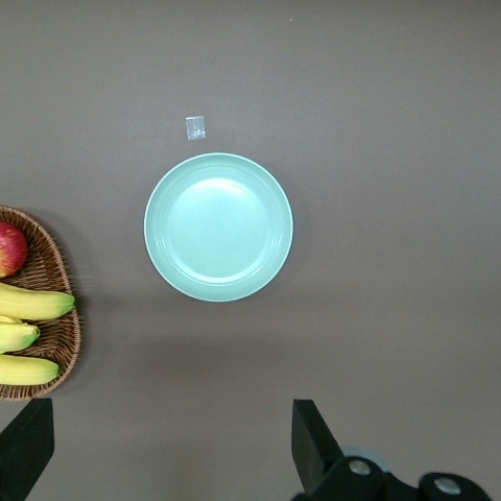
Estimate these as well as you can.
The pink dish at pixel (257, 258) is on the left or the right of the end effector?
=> not visible
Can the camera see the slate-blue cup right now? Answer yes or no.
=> no
